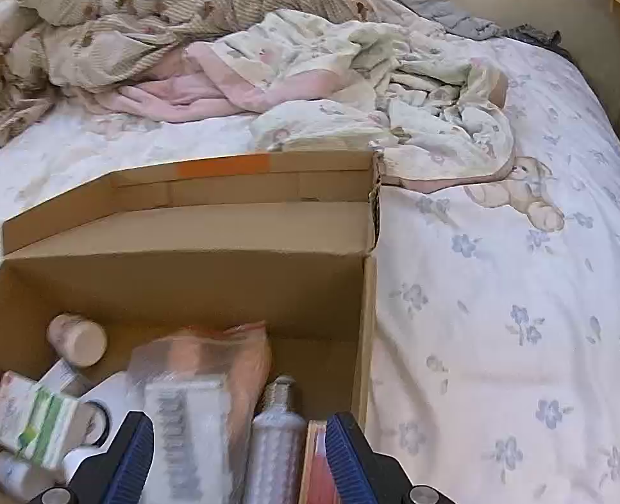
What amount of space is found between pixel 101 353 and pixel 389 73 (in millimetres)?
491

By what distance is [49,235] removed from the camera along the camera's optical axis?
1.007 feet

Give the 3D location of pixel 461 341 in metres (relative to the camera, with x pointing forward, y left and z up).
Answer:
(0.270, -0.113, -0.061)

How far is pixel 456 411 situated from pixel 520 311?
9.7cm

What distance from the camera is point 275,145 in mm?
385

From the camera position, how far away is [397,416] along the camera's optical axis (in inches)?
9.61

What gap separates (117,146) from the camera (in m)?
0.52

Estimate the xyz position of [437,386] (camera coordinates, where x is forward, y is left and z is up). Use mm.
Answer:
(252, -91, -88)

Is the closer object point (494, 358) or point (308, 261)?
point (308, 261)

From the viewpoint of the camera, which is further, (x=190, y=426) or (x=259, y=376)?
(x=259, y=376)

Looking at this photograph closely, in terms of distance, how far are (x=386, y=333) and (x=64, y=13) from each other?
0.87 m

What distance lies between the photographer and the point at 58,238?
0.968 feet

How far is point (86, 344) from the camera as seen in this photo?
27.4 centimetres

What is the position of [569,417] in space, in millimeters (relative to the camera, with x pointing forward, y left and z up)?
(223, -196, -106)

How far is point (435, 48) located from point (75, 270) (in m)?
0.58

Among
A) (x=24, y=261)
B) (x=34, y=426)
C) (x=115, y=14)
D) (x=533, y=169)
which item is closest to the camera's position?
(x=34, y=426)

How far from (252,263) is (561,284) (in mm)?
253

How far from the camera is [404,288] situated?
301 millimetres

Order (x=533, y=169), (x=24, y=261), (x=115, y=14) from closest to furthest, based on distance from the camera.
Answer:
1. (x=24, y=261)
2. (x=533, y=169)
3. (x=115, y=14)

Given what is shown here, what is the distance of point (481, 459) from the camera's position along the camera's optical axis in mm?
218

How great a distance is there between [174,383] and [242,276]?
0.277 feet

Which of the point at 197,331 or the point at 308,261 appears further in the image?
the point at 197,331

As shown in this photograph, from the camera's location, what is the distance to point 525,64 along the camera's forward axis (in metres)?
0.57
